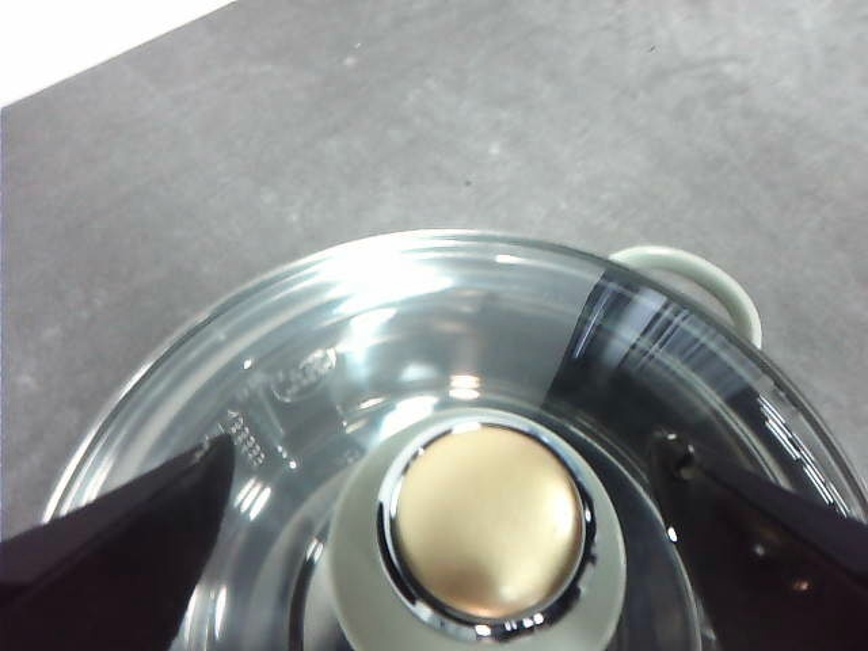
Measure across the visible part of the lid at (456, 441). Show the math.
True span: about 24.2 cm
Edge pixels: (86, 441), (832, 441)
Span in the image = 832 - 86 = 746 px
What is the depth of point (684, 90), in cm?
49.9
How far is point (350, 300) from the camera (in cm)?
23.6
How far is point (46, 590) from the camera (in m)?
0.077
